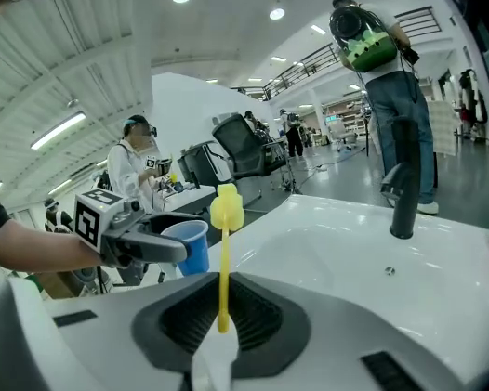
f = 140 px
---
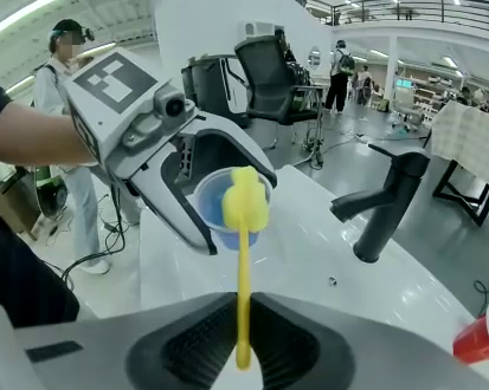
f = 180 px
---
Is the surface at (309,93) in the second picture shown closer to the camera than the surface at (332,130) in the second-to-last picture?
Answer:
Yes.
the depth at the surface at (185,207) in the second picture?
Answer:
Approximately 0.13 metres.
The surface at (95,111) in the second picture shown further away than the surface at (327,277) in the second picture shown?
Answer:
No.
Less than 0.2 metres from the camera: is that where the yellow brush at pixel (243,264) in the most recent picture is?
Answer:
Yes.
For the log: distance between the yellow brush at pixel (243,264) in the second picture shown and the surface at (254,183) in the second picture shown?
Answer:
Approximately 0.06 metres.
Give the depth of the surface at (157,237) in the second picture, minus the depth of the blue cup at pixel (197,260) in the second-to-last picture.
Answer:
0.16 metres.
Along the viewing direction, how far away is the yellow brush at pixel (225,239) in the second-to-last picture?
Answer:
Approximately 0.13 metres.
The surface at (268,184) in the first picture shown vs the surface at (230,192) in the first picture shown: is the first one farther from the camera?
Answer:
Yes.
